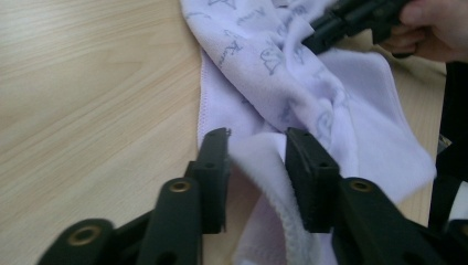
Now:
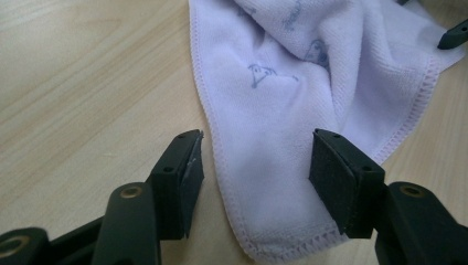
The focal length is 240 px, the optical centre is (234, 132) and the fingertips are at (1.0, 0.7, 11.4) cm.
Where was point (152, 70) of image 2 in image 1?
[165, 104]
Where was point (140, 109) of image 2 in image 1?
[153, 135]
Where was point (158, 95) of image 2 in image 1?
[168, 125]
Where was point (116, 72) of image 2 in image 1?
[136, 103]
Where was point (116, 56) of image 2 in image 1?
[137, 91]
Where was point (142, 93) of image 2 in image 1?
[156, 122]
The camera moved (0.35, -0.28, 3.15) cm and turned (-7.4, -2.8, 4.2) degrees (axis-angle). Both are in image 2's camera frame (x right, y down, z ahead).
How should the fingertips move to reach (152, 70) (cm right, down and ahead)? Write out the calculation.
Match in image 1: (165, 104)
Lens distortion: small
With the camera's turn undone = (165, 104) rotated by (7.4, 2.8, -4.2) degrees = (173, 77)
Parallax in x = 173 - 152 = 21 px
Pixels from centre = 173 - 234 = -61 px
Depth = (focal length * move right - pixels from centre * move ahead) / parallax = (240 * 0.35 - (-61) * 3.15) / 21 = (84 - (-192.15)) / 21 = 276.15 / 21 = 13.1 cm
Right of the camera = (x - centre x) * depth / focal length = (152 - 234) * 13.1 / 240 = -4.5 cm
Down from the camera = (y - centre y) * depth / focal length = (70 - 132) * 13.1 / 240 = -3.4 cm
From the fingertips = (right, down, depth) - fingertips = (-4.5, -3.4, 13.1) - (1.0, 0.7, 11.4) = (-5.5, -4.1, 1.7) cm
Is that point where the fingertips would close? no
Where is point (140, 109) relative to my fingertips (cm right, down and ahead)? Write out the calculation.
Match in image 1: (153, 135)
Lens distortion: small
With the camera's turn undone = (153, 135) rotated by (7.4, 2.8, -4.2) degrees = (165, 110)
Parallax in x = 165 - 140 = 25 px
Pixels from centre = 165 - 234 = -69 px
Depth = (focal length * move right - pixels from centre * move ahead) / parallax = (240 * 0.35 - (-69) * 3.15) / 25 = (84 - (-217.35)) / 25 = 301.35 / 25 = 12.1 cm
Right of the camera = (x - centre x) * depth / focal length = (140 - 234) * 12.1 / 240 = -4.7 cm
Down from the camera = (y - centre y) * depth / focal length = (109 - 132) * 12.1 / 240 = -1.2 cm
From the fingertips = (right, down, depth) - fingertips = (-4.7, -1.2, 12.1) - (1.0, 0.7, 11.4) = (-5.7, -1.9, 0.7) cm
Is that point where the fingertips would close? no
